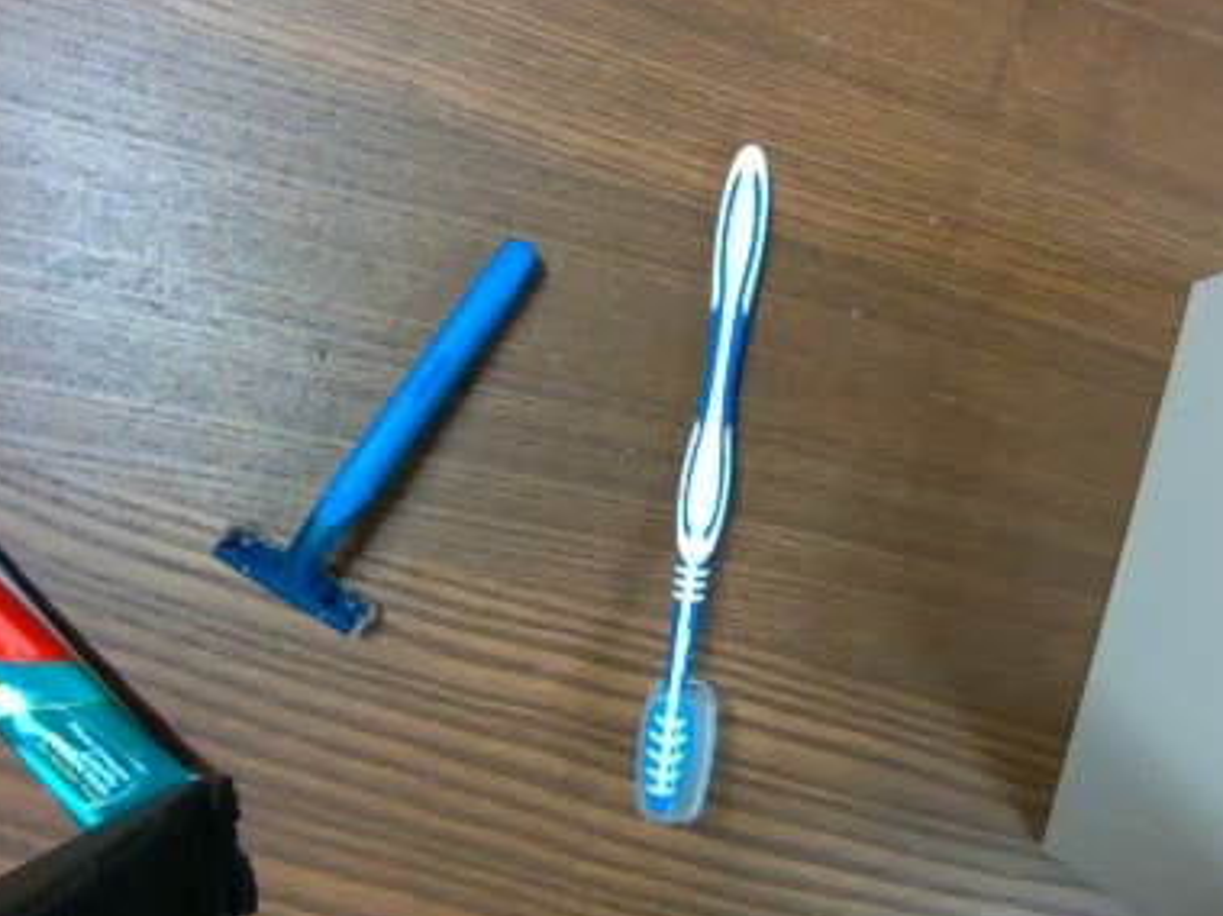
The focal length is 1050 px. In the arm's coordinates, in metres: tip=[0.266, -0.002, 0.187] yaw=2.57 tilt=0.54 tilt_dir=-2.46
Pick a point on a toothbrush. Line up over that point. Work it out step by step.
Toothbrush: at (679, 717)
Spot straight below the gripper: (609, 624)
Gap right in the picture ≈ 0.018 m
Gap up in the picture ≈ -0.023 m
Picture right, in the arm's axes = (cos(yaw), sin(yaw)) = (cos(2.57), sin(2.57)) = (-0.841, 0.541)
Picture up, in the arm's axes = (-sin(yaw), cos(yaw)) = (-0.541, -0.841)
Move = gap right × picture right + gap up × picture up = 0.018 × (-0.841, 0.541) + (-0.023) × (-0.541, -0.841) = (-0.003, 0.029) m
New position = tip + move = (0.266, -0.002) + (-0.003, 0.029) = (0.263, 0.027) m
Length of the move = √((-0.003)² + 0.029²) = 0.029 m
Lined up to begin with (within 0.02 m)? 0.029 ≥ 0.02, so no
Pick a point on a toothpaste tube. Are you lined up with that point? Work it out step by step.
Toothpaste tube: at (85, 746)
Spot straight below the gripper: (609, 624)
Gap right in the picture ≈ -0.127 m
Gap up in the picture ≈ -0.028 m
Picture right, in the arm's axes = (cos(yaw), sin(yaw)) = (cos(2.57), sin(2.57)) = (-0.841, 0.541)
Picture up, in the arm's axes = (-sin(yaw), cos(yaw)) = (-0.541, -0.841)
Move = gap right × picture right + gap up × picture up = -0.127 × (-0.841, 0.541) + (-0.028) × (-0.541, -0.841) = (0.122, -0.045) m
New position = tip + move = (0.266, -0.002) + (0.122, -0.045) = (0.388, -0.047) m
Length of the move = √(0.122² + (-0.045)²) = 0.130 m
Lined up (within 0.02 m)? 0.130 ≥ 0.02, so no
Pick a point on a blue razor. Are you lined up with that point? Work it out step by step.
Blue razor: at (279, 569)
Spot straight below the gripper: (609, 624)
Gap right in the picture ≈ -0.084 m
Gap up in the picture ≈ 0.015 m
Picture right, in the arm's axes = (cos(yaw), sin(yaw)) = (cos(2.57), sin(2.57)) = (-0.841, 0.541)
Picture up, in the arm's axes = (-sin(yaw), cos(yaw)) = (-0.541, -0.841)
Move = gap right × picture right + gap up × picture up = -0.084 × (-0.841, 0.541) + 0.015 × (-0.541, -0.841) = (0.063, -0.058) m
New position = tip + move = (0.266, -0.002) + (0.063, -0.058) = (0.329, -0.060) m
Length of the move = √(0.063² + (-0.058)²) = 0.086 m
Lined up (within 0.02 m)? 0.086 ≥ 0.02, so no
